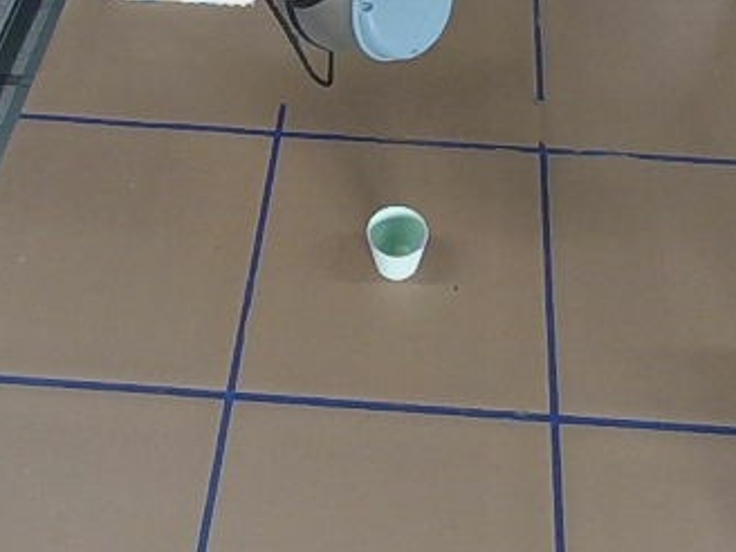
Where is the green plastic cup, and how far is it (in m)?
(398, 234), 1.126 m
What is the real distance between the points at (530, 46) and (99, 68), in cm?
69.6
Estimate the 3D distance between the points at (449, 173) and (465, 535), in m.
0.491
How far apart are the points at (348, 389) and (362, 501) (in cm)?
13.3
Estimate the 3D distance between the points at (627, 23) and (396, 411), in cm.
76.8
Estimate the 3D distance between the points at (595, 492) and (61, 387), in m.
0.657
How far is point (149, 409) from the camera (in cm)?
101.1
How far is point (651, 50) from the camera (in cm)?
135.3
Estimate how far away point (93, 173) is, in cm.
121.2
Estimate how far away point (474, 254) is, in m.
1.135
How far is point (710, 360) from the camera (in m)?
1.050
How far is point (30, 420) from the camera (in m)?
1.004
